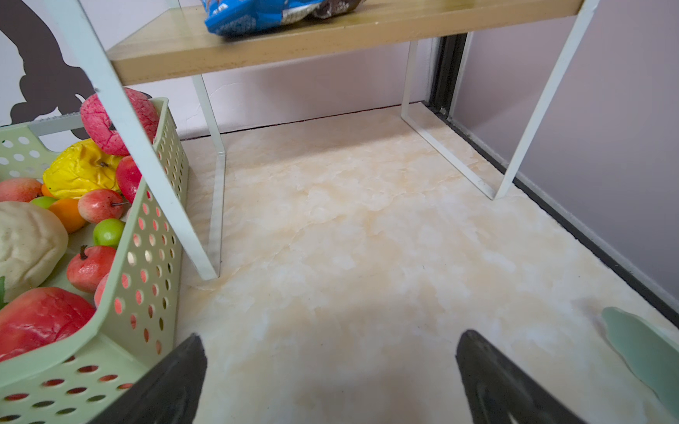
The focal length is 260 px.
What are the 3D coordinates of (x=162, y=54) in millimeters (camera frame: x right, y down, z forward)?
(-84, -70, 118)

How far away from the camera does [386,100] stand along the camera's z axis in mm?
494

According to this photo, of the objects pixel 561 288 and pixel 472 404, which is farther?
pixel 561 288

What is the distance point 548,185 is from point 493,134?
0.119 metres

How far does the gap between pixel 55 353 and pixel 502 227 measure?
308 mm

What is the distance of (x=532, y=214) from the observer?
26.1 centimetres

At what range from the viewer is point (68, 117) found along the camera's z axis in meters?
0.276

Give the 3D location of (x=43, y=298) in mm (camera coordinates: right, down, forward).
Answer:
(-188, 51, 161)

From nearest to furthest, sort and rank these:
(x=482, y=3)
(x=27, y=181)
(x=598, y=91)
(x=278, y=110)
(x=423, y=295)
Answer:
(x=482, y=3), (x=423, y=295), (x=598, y=91), (x=27, y=181), (x=278, y=110)

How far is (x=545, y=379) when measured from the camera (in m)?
0.167

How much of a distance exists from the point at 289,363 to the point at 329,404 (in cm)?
3.4

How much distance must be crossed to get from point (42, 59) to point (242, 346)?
18.91 inches

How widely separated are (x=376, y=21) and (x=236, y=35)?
2.96 inches

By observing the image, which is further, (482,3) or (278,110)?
(278,110)

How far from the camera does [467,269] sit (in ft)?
0.725

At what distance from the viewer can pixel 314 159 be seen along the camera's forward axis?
1.124ft

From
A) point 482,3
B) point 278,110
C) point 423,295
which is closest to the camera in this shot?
point 482,3

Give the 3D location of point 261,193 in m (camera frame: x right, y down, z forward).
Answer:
(-0.091, -0.022, 0.299)

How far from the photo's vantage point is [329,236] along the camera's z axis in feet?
0.821

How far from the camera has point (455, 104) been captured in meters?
0.473

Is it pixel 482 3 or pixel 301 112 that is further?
pixel 301 112

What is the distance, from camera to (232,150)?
368mm

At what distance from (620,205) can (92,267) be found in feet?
1.529
